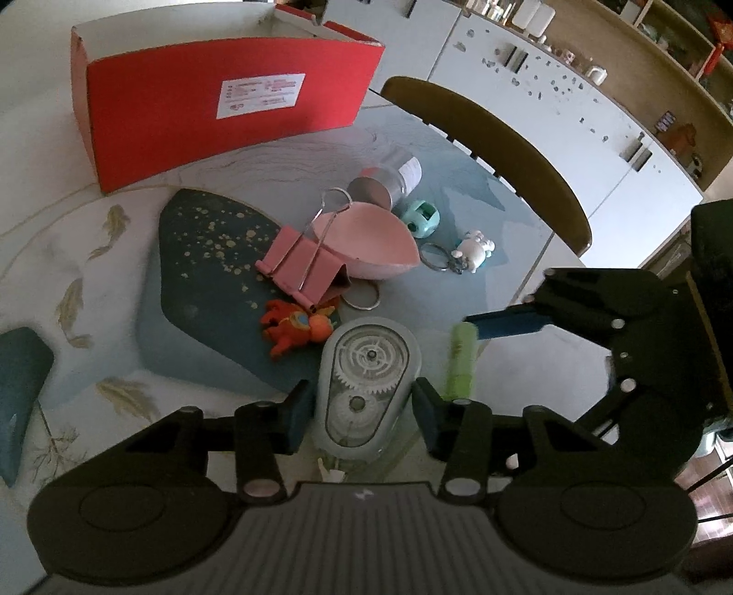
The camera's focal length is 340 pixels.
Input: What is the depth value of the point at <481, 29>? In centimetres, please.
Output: 128.5
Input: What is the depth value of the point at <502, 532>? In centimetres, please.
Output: 4.4
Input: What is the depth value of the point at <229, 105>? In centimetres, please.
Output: 21.4
